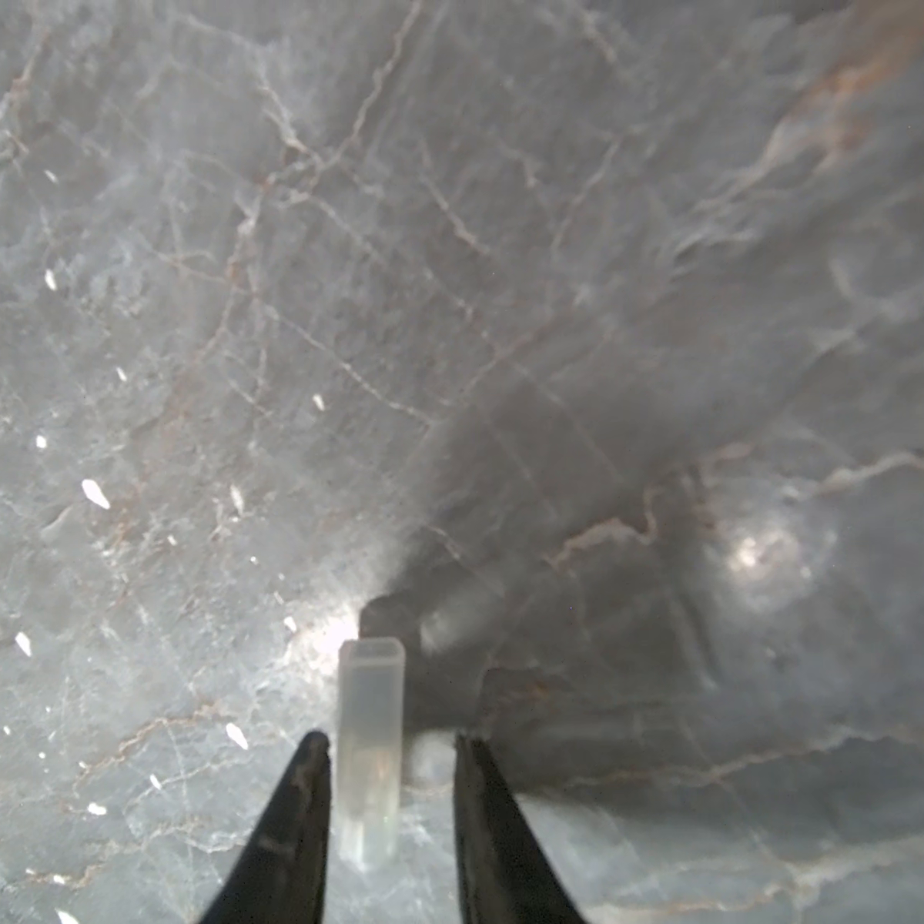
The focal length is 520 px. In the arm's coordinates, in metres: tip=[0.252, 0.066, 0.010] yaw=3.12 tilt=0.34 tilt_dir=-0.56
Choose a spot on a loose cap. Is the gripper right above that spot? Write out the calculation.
Loose cap: at (369, 721)
Going straight down, the gripper lands at: (406, 745)
Gap right in the image ≈ -0.007 m
Gap up in the image ≈ 0.004 m
Image right, in the arm's axes = (cos(yaw), sin(yaw)) = (cos(3.12), sin(3.12)) = (-1.000, 0.022)
Image up, in the arm's axes = (-sin(yaw), cos(yaw)) = (-0.022, -1.000)
Move = gap right × image right + gap up × image up = -0.007 × (-1.000, 0.022) + 0.004 × (-0.022, -1.000) = (0.007, -0.004) m
Target = tip + move = (0.252, 0.066) + (0.007, -0.004) = (0.259, 0.062) m
Distance to move = √(0.007² + (-0.004)²) = 0.008 m
Lined up (within 0.02 m)? 0.008 < 0.02, so yes
